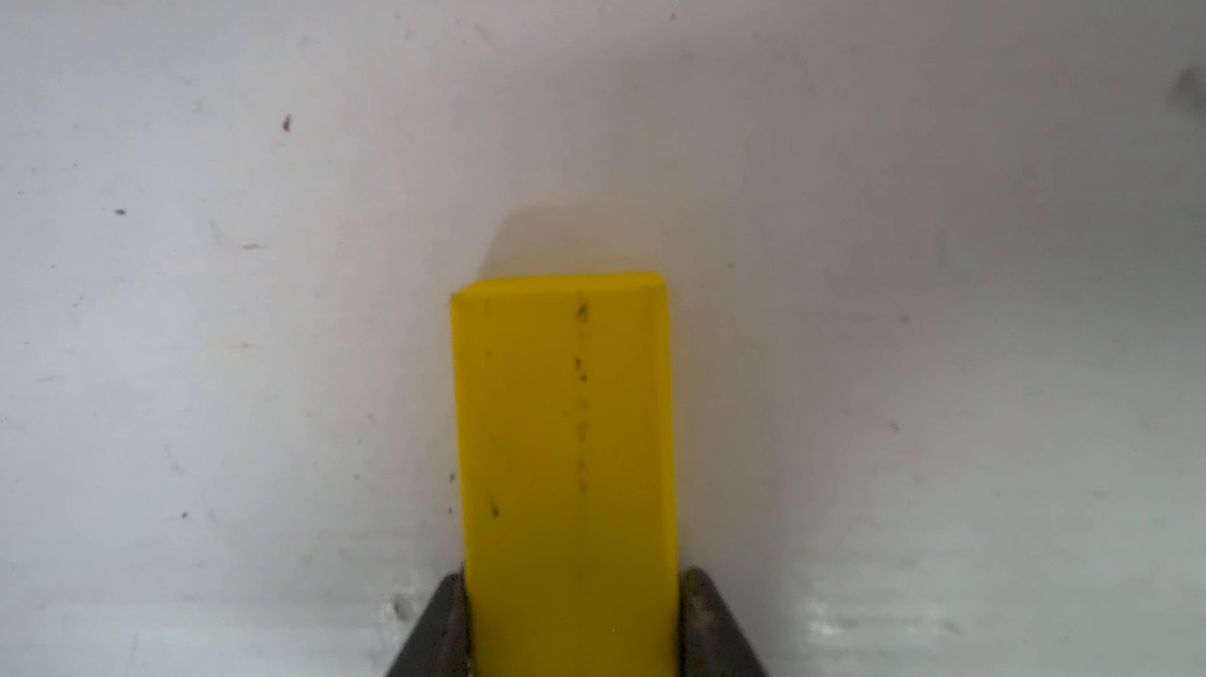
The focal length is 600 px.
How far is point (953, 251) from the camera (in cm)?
8.5
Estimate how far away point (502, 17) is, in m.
0.086
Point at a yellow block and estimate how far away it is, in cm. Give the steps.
Pixel: (560, 343)
Opposite edges: (465, 545), (674, 538)
Span in pixels = sqrt((674 - 465)^2 + (545 - 538)^2) = 209 px
Physical span ≈ 2.8 cm
Distance from the camera = focal length * physical span / span in pixels = 600 * 2.8 / 209 = 8.0 cm
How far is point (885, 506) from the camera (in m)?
0.090
